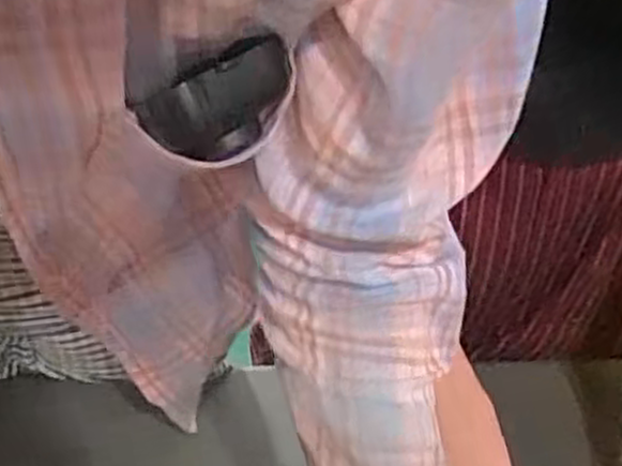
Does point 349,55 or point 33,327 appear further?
point 33,327

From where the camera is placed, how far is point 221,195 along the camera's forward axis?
0.471 meters

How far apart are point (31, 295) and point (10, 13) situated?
0.894ft

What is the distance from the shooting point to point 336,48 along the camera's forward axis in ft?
0.985

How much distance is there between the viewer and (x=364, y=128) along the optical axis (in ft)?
1.003

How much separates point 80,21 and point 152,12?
0.025 meters

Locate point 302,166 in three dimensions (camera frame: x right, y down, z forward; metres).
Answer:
(-0.004, -0.025, 0.332)

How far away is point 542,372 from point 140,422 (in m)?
0.345

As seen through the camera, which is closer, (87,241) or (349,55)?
(349,55)

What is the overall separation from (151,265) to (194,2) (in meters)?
0.240

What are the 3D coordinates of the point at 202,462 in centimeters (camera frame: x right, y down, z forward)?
(-8.0, 16.8, 59.5)

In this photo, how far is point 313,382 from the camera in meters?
0.384

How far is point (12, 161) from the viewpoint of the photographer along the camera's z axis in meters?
0.297

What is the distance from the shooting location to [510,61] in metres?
0.329

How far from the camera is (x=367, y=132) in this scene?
30.6 cm

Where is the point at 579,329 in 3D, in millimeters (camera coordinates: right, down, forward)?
(224, 83, 709)

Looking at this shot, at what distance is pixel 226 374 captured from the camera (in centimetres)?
67.5

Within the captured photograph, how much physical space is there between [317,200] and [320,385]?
0.088 meters

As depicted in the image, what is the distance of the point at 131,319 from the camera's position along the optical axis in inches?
19.74

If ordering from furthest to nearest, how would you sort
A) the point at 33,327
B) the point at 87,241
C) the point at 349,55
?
the point at 33,327
the point at 87,241
the point at 349,55

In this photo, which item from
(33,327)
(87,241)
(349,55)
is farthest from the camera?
(33,327)

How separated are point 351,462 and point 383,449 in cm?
1.7
